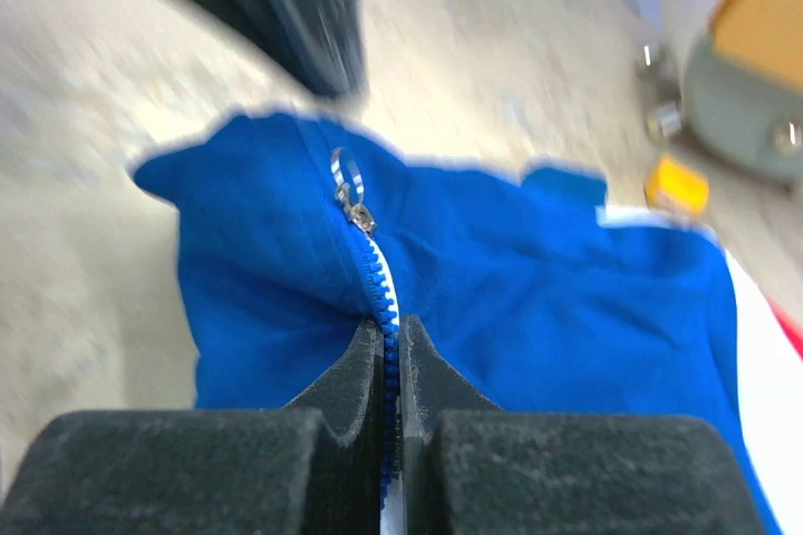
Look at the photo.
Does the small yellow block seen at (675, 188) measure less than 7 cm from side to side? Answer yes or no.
yes
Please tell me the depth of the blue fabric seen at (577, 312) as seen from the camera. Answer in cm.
19.1 cm
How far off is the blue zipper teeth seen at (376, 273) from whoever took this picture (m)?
0.132 m
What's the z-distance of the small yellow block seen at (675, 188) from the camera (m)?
0.371 m
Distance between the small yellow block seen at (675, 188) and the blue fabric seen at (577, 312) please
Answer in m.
0.245 m
